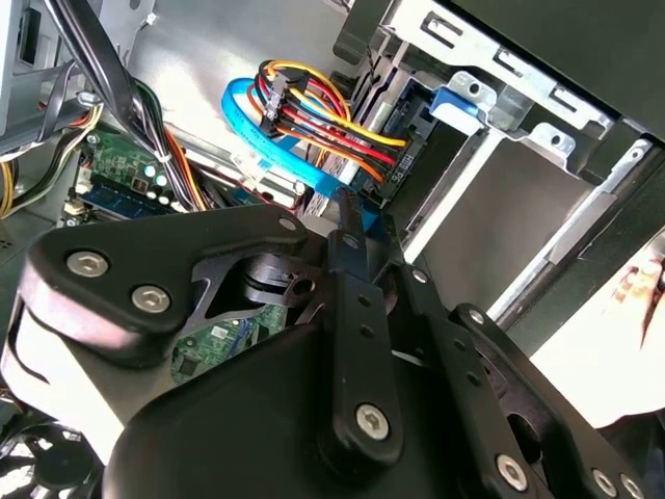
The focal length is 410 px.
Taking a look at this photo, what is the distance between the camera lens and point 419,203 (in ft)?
0.529

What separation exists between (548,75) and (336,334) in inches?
4.06

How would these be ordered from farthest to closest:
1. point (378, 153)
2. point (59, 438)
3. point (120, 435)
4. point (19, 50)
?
point (59, 438), point (19, 50), point (378, 153), point (120, 435)

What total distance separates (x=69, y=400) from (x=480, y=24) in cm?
13.4

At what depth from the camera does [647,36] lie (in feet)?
0.377

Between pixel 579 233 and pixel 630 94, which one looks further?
pixel 579 233

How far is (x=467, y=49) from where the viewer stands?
0.393 feet

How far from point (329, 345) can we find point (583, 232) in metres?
0.117

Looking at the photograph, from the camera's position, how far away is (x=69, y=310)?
6.6cm

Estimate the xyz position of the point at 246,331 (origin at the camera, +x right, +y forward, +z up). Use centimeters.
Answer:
(-7.1, 34.6, -7.1)

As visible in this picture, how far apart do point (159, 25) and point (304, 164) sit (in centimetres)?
18.4

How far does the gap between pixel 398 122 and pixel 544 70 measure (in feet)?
0.163

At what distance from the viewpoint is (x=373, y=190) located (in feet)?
0.520

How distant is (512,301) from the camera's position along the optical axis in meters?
0.166

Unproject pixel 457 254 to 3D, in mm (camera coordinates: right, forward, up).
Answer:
(79, 256, -5)

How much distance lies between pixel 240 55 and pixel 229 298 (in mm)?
218

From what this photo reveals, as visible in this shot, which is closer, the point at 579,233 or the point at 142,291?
the point at 142,291

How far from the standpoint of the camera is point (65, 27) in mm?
154

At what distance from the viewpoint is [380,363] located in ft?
0.258

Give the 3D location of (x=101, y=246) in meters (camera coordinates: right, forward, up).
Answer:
(-0.043, 0.077, 0.000)

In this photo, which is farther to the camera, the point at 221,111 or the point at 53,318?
the point at 221,111

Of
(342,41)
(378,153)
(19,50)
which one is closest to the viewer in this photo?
(342,41)

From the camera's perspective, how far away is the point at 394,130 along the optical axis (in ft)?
0.501
